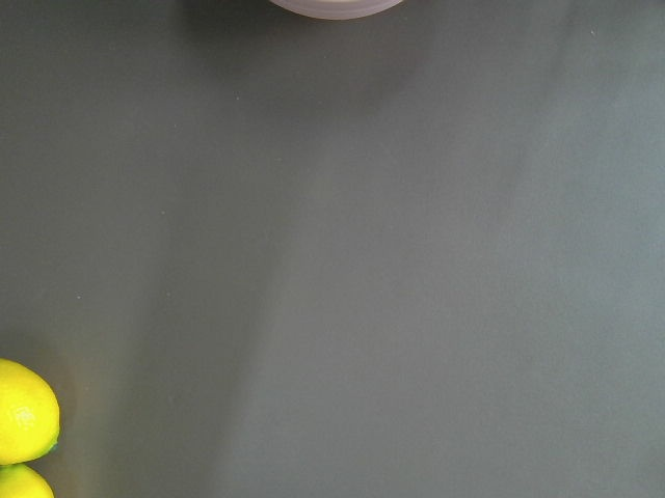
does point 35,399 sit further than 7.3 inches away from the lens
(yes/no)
Yes

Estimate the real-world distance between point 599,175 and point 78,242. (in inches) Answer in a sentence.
Point 78,242 lies at a distance from point 599,175 of about 16.7 inches.

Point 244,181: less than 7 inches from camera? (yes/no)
No

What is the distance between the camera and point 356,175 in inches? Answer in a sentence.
The distance from the camera to point 356,175 is 15.2 inches.

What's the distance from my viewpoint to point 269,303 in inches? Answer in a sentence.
In camera coordinates, point 269,303 has a depth of 15.3 inches.

